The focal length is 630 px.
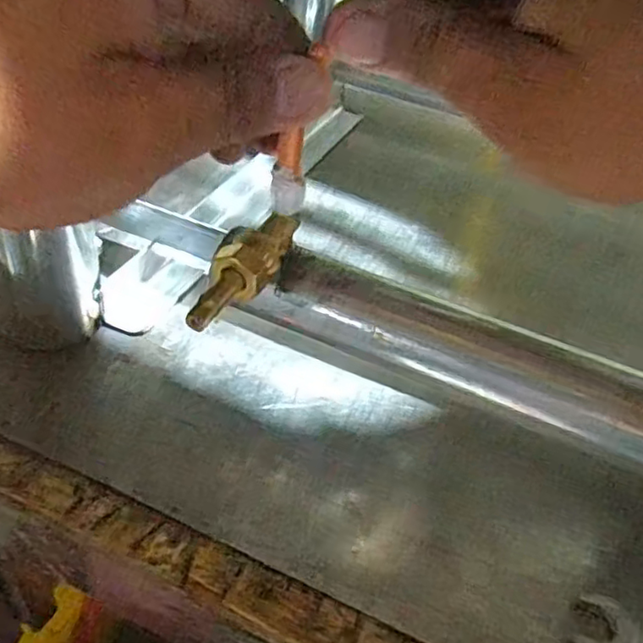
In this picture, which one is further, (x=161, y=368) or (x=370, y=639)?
(x=161, y=368)

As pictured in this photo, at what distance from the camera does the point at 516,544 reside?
0.913ft

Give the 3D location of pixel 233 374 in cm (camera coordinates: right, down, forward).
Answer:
(-4.6, 2.8, 33.1)

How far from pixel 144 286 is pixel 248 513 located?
0.515ft

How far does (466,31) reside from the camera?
0.16m

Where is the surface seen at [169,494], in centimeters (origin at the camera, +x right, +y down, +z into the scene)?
(-6.6, 7.5, 27.3)

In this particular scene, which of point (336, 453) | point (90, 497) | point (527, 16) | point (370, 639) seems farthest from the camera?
point (336, 453)

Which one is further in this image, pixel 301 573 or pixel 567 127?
pixel 301 573

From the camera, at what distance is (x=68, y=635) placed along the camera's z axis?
0.61 m

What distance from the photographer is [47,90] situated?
0.14m

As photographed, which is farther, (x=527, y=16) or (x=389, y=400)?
(x=389, y=400)

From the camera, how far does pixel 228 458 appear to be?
29.2 centimetres

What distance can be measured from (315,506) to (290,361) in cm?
9.0

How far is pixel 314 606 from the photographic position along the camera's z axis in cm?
24.3

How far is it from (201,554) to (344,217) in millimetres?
274

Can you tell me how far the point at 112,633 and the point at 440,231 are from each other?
55.7cm

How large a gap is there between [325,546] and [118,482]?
0.307 feet

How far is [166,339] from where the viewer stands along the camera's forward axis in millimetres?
343

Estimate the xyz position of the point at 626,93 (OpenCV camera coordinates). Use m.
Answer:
(0.071, -0.053, 0.146)

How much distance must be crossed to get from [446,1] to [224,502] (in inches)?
8.26

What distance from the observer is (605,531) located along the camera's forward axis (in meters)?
0.29

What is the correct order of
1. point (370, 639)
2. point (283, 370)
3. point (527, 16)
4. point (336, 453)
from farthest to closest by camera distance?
1. point (283, 370)
2. point (336, 453)
3. point (370, 639)
4. point (527, 16)

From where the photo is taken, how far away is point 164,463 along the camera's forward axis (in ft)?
0.94
